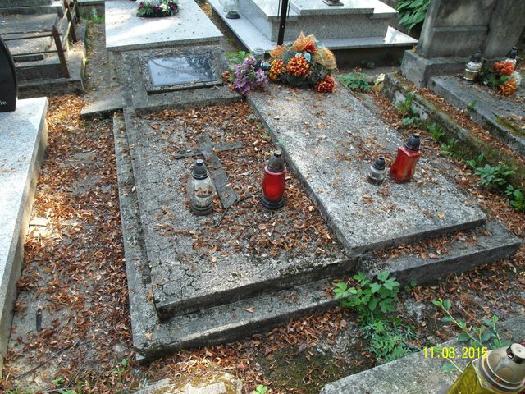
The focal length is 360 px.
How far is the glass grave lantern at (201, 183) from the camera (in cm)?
169.5
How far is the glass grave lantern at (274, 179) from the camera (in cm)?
175.0
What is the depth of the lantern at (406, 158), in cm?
193.5
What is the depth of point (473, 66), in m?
2.575
